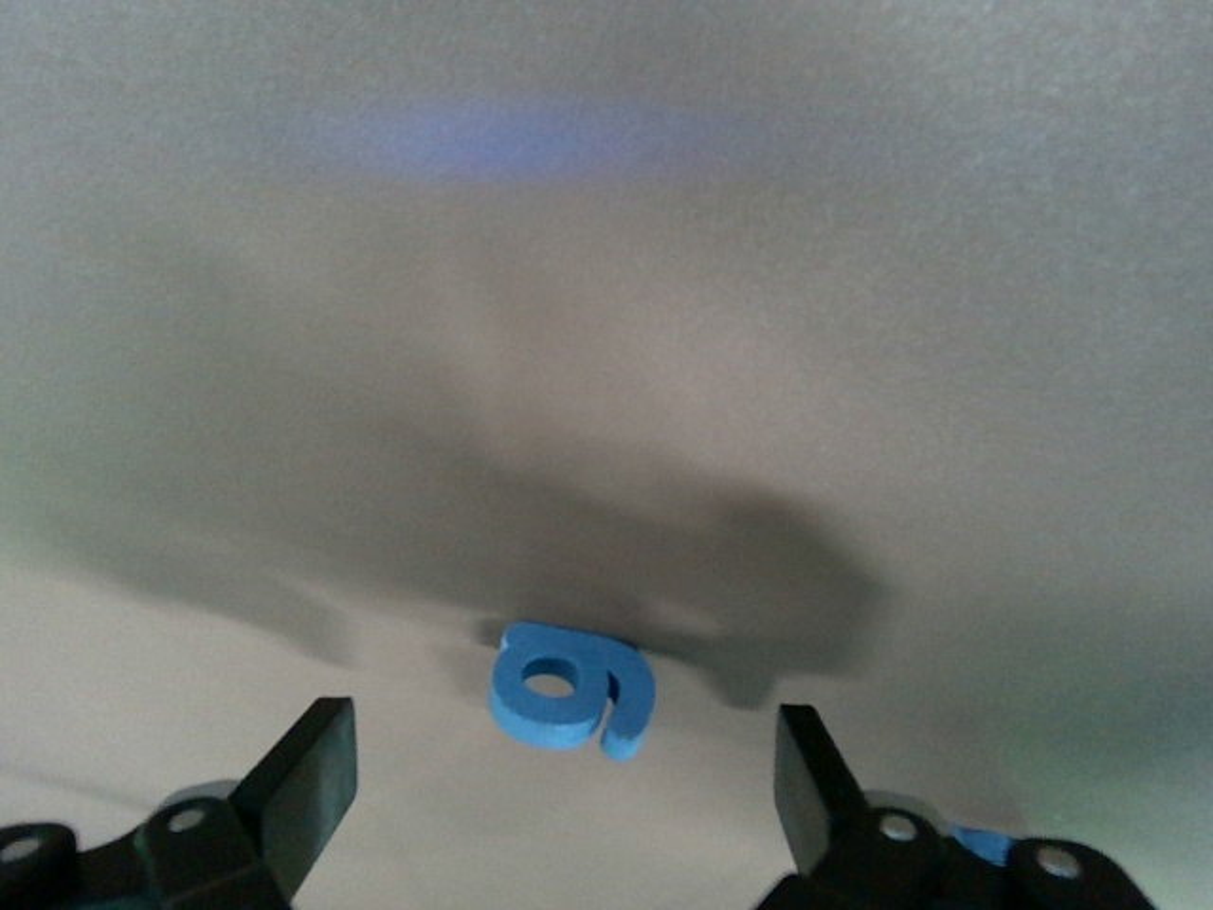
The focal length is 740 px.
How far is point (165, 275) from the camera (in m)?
0.114
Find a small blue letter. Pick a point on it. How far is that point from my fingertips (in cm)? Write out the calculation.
Where the fingertips would meet: pixel (566, 741), depth ≈ 16.4 cm
Small blue letter: pixel (603, 672), depth ≈ 14.7 cm
Ahead = object depth - fingertip depth = 14.7 - 16.4 = -1.7 cm
Right of the fingertips ≈ 0.9 cm
Down from the fingertips ≈ -2.0 cm
Straight-line distance = sqrt(ahead^2 + right^2 + down^2) = sqrt((-1.7)^2 + 0.9^2 + (-2.0)^2) = 2.8 cm
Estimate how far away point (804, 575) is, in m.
0.137
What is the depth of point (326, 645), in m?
0.168
